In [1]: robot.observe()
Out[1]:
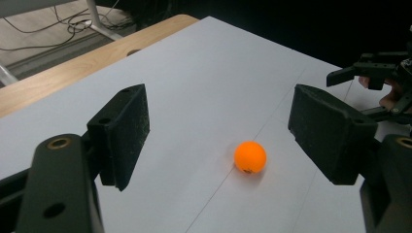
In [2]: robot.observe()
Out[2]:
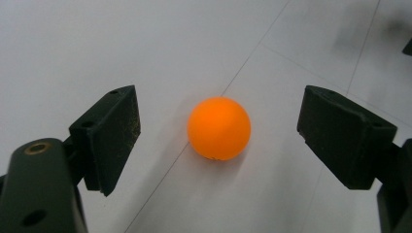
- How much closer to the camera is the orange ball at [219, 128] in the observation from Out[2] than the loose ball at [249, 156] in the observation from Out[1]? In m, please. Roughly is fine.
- 0.13 metres
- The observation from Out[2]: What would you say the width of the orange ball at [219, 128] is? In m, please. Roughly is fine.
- 0.04 metres
